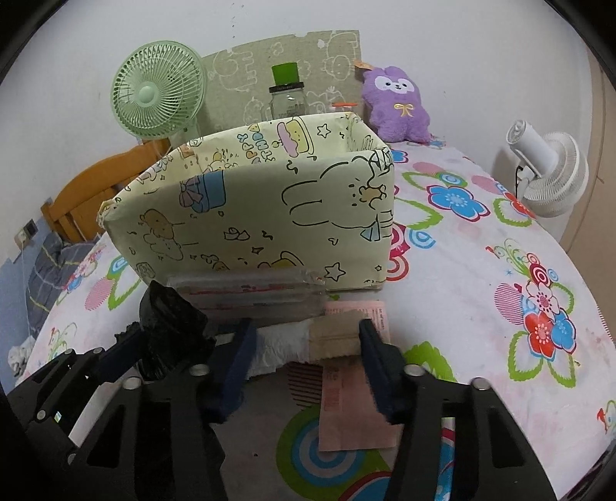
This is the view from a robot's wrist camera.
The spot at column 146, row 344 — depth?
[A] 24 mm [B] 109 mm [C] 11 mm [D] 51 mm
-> [B]
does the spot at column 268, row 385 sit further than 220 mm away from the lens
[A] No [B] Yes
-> [A]
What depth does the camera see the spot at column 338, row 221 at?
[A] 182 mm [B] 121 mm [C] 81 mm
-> [B]
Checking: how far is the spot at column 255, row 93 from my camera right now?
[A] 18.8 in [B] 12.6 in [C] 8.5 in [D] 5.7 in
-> [A]
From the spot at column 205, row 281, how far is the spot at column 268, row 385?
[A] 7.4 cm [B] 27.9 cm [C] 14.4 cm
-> [A]
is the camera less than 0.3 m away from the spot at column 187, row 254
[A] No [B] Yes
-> [B]
